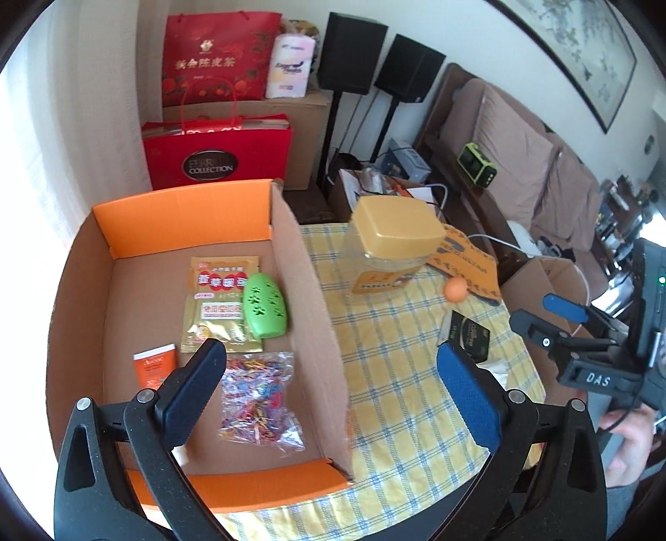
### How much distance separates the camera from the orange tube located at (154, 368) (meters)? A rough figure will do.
0.20 m

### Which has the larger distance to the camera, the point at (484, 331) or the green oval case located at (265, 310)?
the point at (484, 331)

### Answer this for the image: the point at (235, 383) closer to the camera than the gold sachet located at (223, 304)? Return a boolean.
true

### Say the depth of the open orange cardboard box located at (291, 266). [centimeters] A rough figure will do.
26 cm

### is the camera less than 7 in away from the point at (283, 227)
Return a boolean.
false

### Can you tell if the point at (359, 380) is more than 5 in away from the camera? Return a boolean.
true

